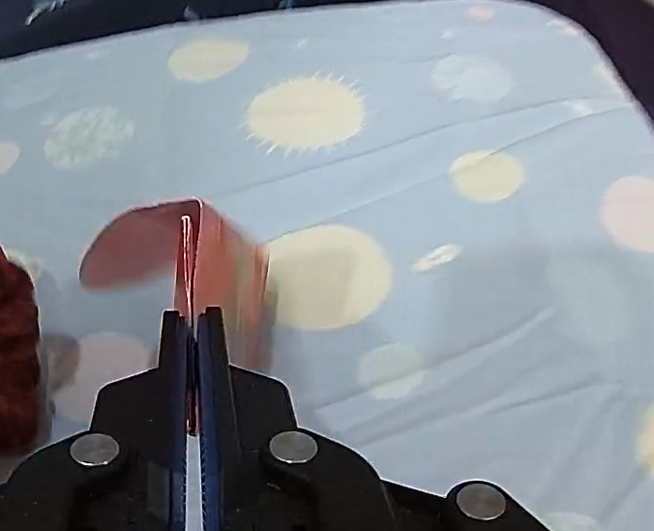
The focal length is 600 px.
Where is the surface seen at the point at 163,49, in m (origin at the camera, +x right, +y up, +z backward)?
(-0.103, 0.139, -0.359)

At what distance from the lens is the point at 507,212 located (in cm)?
25.6

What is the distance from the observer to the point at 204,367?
0.339 feet

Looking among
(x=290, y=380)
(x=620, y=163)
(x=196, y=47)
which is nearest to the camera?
(x=290, y=380)

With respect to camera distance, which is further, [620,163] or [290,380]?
[620,163]

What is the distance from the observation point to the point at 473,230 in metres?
0.251

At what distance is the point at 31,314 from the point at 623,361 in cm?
21.1

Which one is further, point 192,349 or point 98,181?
point 98,181

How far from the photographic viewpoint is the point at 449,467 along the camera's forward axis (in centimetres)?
18.8

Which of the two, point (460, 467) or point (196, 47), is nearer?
point (460, 467)

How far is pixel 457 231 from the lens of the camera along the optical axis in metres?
0.251

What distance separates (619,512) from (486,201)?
145mm

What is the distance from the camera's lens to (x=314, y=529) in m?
0.072

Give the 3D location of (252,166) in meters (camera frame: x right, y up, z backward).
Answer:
(-0.035, 0.047, -0.283)

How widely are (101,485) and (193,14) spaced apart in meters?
0.569

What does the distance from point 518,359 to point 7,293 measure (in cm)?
17.8

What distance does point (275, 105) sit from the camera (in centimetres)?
31.3

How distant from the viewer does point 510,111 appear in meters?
0.300

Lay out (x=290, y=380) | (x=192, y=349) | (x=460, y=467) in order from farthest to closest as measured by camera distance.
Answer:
(x=290, y=380)
(x=460, y=467)
(x=192, y=349)

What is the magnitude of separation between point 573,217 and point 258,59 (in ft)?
0.671

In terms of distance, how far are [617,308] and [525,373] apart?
51mm

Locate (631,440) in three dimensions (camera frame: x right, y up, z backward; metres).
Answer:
(0.109, -0.063, -0.186)

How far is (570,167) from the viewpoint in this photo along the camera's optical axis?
10.67 inches
